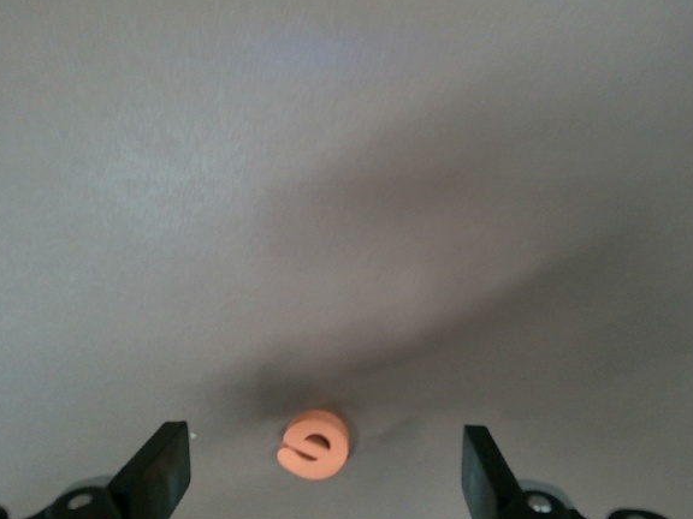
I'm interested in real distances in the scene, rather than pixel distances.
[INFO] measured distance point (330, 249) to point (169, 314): 66 mm
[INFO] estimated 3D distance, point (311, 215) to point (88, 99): 86 mm
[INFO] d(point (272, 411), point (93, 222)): 97 mm
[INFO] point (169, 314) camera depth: 176 mm
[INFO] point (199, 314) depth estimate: 175 mm
